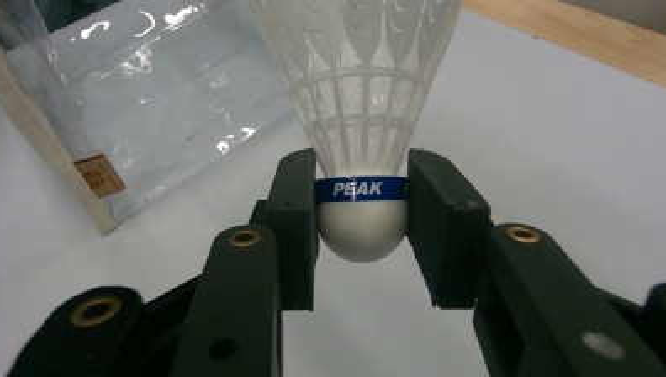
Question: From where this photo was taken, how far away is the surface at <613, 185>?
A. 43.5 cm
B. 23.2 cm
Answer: B

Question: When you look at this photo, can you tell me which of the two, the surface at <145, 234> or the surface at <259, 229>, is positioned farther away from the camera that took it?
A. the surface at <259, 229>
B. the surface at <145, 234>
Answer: B

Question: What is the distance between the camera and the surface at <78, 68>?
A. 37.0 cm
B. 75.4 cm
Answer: A

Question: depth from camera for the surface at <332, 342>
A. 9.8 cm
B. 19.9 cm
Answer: B

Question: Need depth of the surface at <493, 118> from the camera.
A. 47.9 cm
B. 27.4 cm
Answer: B

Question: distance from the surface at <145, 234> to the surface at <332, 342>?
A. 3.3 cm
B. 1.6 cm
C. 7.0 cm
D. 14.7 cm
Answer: D

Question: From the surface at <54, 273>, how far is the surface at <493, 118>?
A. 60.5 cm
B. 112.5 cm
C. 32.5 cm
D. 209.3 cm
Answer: C

